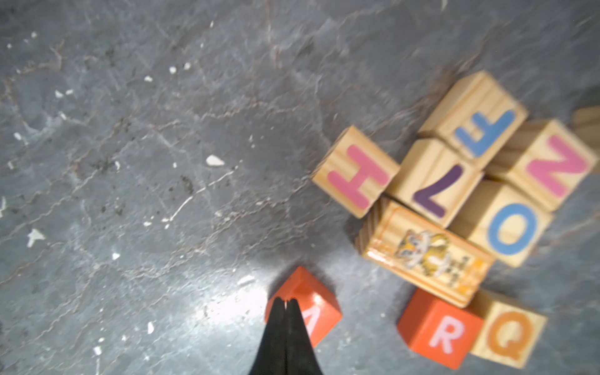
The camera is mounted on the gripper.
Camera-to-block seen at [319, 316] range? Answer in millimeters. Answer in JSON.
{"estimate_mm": 108}
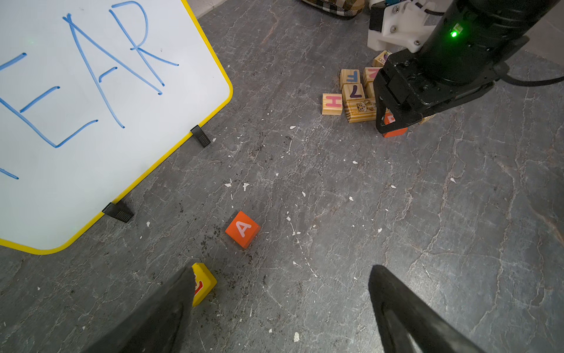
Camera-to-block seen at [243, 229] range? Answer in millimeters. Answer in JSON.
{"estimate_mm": 236}
